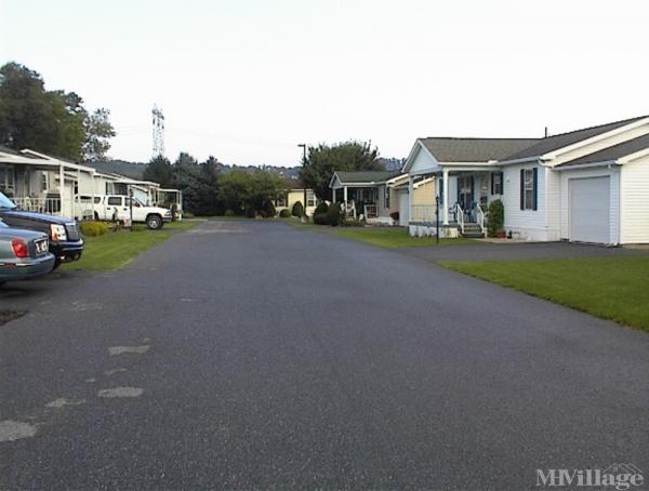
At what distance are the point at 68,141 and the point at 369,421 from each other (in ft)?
235

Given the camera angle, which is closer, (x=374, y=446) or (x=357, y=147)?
(x=374, y=446)

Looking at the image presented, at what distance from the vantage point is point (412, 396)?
19.0 ft

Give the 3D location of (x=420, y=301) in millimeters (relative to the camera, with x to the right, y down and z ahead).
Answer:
(1589, 925, 11328)

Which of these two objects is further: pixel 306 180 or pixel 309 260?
pixel 306 180

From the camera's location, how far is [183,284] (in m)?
13.2

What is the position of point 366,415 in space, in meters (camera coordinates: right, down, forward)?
(0.32, 1.31, 5.26)

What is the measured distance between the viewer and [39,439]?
4.74 metres

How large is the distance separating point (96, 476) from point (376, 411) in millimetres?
2183

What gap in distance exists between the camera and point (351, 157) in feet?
208

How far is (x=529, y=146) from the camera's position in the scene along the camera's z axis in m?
32.1

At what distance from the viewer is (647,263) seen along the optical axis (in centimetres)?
1655

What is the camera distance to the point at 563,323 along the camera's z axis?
9328 mm

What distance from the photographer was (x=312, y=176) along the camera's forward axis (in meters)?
61.2

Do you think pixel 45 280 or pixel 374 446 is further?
pixel 45 280

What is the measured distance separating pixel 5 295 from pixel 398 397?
8.40 meters

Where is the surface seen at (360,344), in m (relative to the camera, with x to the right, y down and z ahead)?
(0.42, 1.14, 7.86)

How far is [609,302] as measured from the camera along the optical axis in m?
10.8

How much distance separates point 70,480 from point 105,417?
1143 mm

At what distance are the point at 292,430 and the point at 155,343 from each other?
341 centimetres

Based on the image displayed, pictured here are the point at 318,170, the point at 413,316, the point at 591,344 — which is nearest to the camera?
the point at 591,344

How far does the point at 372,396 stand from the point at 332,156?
56.7 m

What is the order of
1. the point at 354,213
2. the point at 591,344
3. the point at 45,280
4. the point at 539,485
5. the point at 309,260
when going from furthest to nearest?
1. the point at 354,213
2. the point at 309,260
3. the point at 45,280
4. the point at 591,344
5. the point at 539,485
